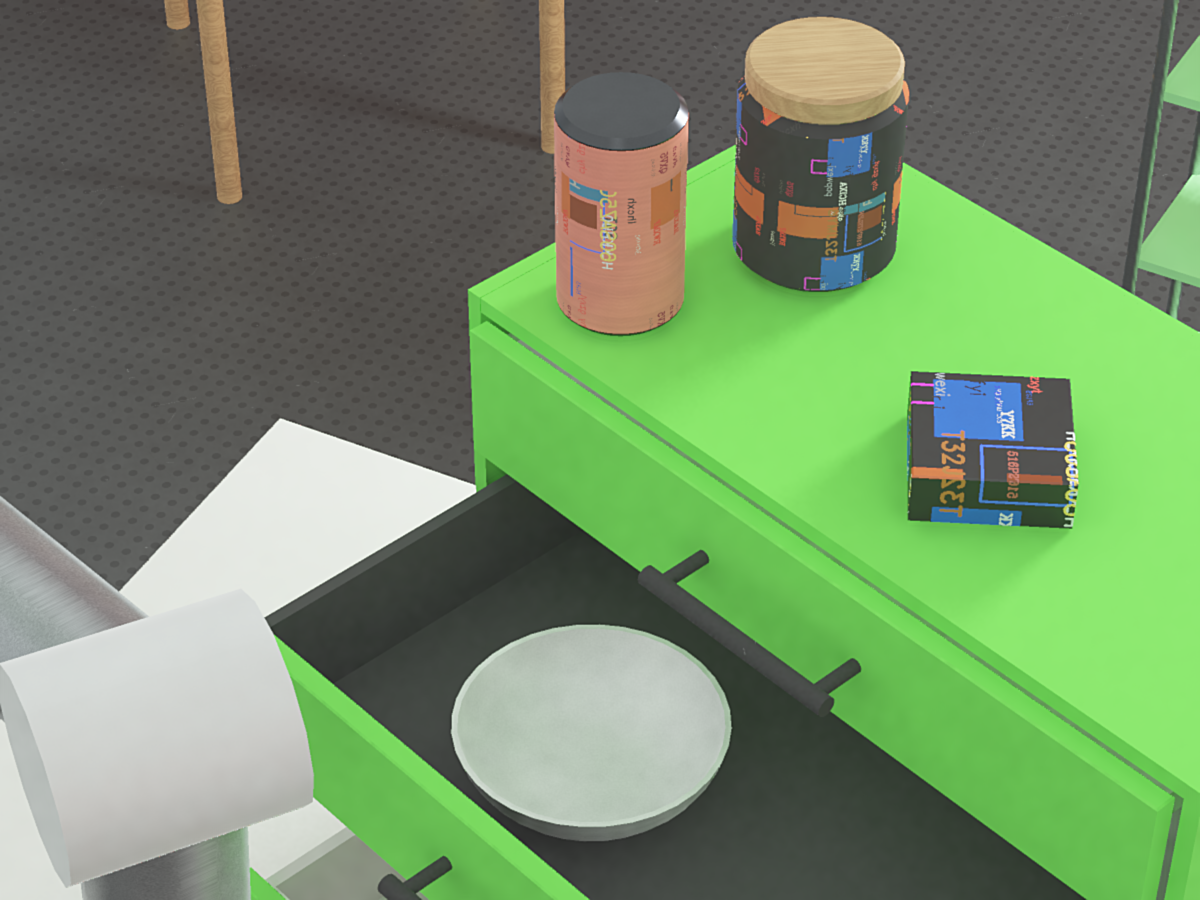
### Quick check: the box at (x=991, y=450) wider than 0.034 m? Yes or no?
yes

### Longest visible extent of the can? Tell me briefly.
0.13 m.

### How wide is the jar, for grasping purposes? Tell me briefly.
Something like 0.09 m.

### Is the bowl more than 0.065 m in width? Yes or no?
yes

